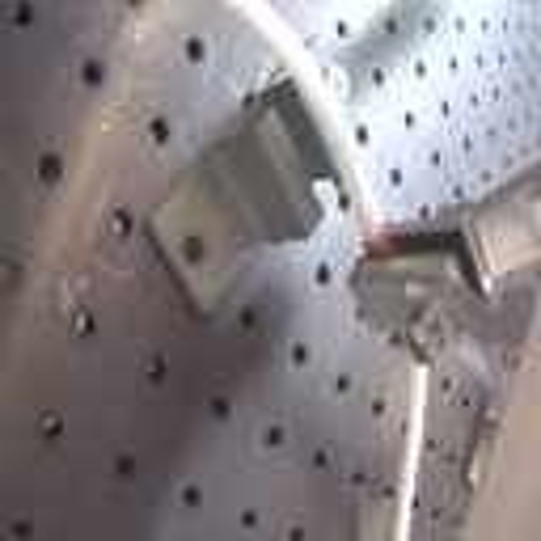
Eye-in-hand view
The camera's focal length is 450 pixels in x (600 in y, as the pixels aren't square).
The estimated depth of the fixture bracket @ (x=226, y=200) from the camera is 134 mm.
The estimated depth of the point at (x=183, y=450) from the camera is 130 mm.
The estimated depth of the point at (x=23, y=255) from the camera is 102 mm.
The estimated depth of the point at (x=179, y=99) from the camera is 128 mm.
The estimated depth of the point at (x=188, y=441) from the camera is 131 mm.
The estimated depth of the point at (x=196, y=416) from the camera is 133 mm.
